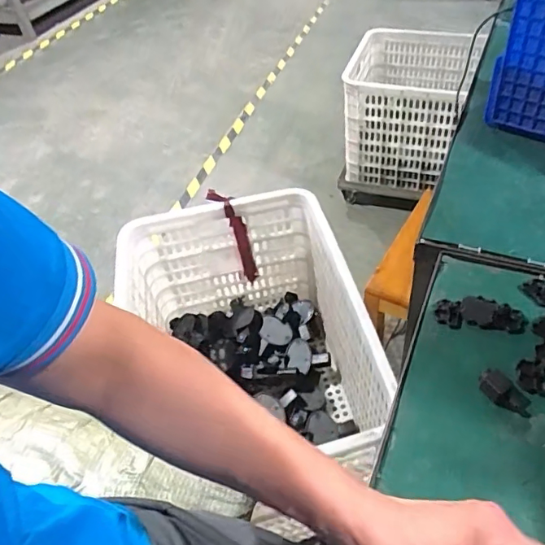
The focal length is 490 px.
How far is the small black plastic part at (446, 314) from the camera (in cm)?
47.8
